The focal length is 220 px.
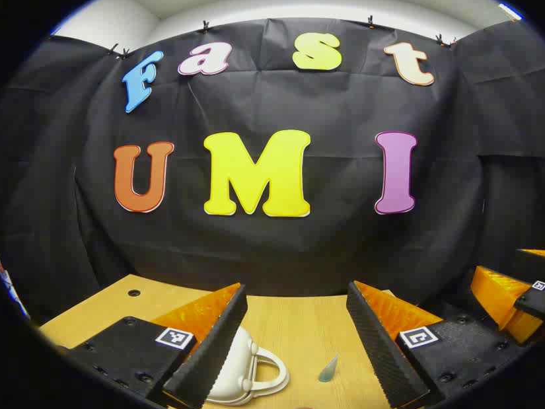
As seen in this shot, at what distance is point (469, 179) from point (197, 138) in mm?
939

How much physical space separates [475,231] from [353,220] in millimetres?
477

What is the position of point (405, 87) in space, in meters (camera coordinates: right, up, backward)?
(0.451, 0.471, -0.517)

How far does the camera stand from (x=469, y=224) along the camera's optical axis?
1.553 ft

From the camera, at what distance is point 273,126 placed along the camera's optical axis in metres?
0.595

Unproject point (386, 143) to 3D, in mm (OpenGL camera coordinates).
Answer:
(343, 214, -547)

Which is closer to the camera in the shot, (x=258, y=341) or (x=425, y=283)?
(x=258, y=341)

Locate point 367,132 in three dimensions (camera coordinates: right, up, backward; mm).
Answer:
(286, 251, -558)

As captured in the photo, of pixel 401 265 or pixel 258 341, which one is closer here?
pixel 258 341

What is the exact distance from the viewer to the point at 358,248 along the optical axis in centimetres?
59.8

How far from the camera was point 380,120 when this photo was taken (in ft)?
1.797

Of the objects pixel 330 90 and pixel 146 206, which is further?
pixel 146 206

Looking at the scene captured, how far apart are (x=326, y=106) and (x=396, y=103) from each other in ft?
0.814

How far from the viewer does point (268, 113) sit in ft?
1.952

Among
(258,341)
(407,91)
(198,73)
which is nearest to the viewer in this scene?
(258,341)

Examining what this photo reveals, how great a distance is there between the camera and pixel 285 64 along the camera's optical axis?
22.75 inches

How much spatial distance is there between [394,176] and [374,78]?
0.405 metres

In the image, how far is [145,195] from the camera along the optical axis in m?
0.665

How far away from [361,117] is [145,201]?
804 millimetres

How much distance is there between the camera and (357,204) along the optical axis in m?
0.578

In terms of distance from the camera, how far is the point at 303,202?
597 millimetres

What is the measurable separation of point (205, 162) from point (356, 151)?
465 millimetres

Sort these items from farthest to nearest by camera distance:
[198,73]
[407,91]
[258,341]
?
[198,73] → [407,91] → [258,341]
